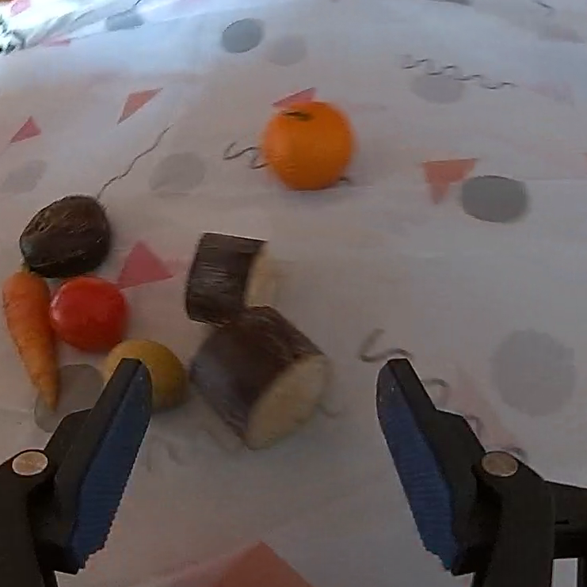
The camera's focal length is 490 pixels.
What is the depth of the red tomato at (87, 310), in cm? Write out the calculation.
True size ≈ 2.7 cm
Endpoints: (85, 351), (90, 277)
Apparent size = √((90 − 85)² + (351 − 277)²) = 74 px
Depth = focal length × true size ÷ apparent size = 490 × 2.7 ÷ 74 = 17.9 cm
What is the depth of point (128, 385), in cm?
10.2
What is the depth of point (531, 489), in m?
0.07
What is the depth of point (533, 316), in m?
0.15
